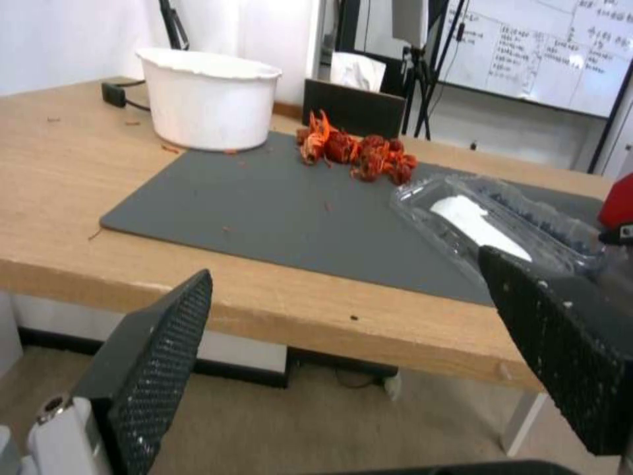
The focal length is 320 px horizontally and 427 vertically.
**Question:** Would you say the point at column 366, row 68 is behind the point at column 482, row 349, depth-wise, from the camera's view? Format: JSON
**Answer:** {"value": true}

**Question:** Would you say the point at column 458, row 88 is behind the point at column 390, row 324, depth-wise, from the camera's view? Format: JSON
**Answer:** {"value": true}

**Question:** Would you say the point at column 448, row 386 is behind the point at column 598, row 384, depth-wise, from the camera's view? Format: JSON
**Answer:** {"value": true}

**Question:** How far away from the viewer does the point at column 546, row 309 sit (metres)? Roughly is fine. Format: JSON
**Answer:** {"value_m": 0.08}

**Question:** Can you measure the point at column 448, row 386 to the point at column 598, row 384 (metres)? Roughly is fine. Format: JSON
**Answer:** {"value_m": 1.42}

**Question:** Please give distance of the point at column 546, row 309 from the point at column 482, row 349. I need it in metres. Roughly is fine. Format: JSON
**Answer:** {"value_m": 0.18}

